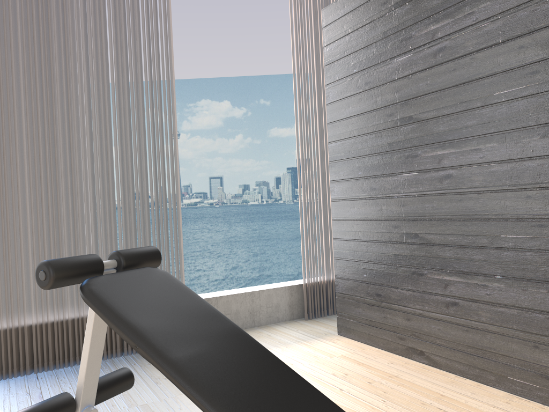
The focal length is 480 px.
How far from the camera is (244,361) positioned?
51.1 inches

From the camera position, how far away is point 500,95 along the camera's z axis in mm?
2051

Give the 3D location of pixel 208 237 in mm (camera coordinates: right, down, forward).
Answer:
(-4503, 2133, 32337)

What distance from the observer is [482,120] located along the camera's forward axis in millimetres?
2131

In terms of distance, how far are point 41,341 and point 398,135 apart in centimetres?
230

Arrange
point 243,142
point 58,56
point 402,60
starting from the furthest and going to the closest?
point 243,142 > point 58,56 > point 402,60

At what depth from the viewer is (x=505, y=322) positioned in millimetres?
2078

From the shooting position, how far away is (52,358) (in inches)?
106

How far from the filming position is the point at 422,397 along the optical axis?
6.81ft

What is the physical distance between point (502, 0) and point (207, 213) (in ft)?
101

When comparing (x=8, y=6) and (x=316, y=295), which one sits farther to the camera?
(x=316, y=295)

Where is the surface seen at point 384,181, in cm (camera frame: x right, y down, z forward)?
(62, -14, 269)

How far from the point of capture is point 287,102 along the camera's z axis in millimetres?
32330

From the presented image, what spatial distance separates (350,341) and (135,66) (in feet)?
7.16

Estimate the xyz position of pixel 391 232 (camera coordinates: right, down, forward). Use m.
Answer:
(0.65, 0.15, 2.66)

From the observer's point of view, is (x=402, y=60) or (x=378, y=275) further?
(x=378, y=275)

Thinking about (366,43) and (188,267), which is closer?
(366,43)

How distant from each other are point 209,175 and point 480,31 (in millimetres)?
30692

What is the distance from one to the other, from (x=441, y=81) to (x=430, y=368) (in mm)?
1439

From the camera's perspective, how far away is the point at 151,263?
162cm

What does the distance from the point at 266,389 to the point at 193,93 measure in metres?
32.6

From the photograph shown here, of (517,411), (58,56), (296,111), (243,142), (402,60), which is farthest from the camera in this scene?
(243,142)

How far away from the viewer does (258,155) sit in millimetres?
32333
